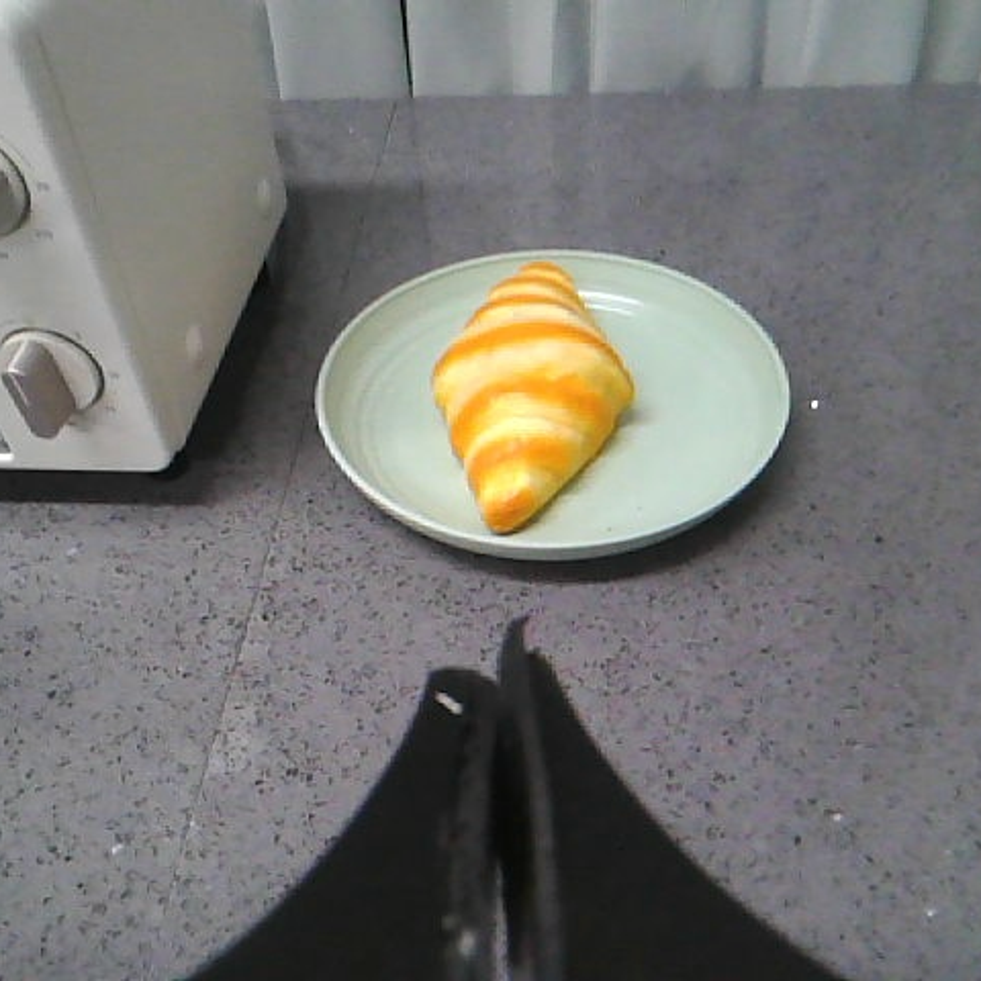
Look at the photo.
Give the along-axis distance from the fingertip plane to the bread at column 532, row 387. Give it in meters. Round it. 0.28 m
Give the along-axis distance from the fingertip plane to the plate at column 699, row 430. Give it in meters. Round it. 0.31 m
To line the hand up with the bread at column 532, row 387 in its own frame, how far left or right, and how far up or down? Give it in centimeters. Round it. right 2 cm, down 4 cm
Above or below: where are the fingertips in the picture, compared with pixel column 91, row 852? above
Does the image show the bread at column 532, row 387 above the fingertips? yes
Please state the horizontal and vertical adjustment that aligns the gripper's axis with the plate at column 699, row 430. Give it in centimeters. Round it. right 9 cm, down 6 cm
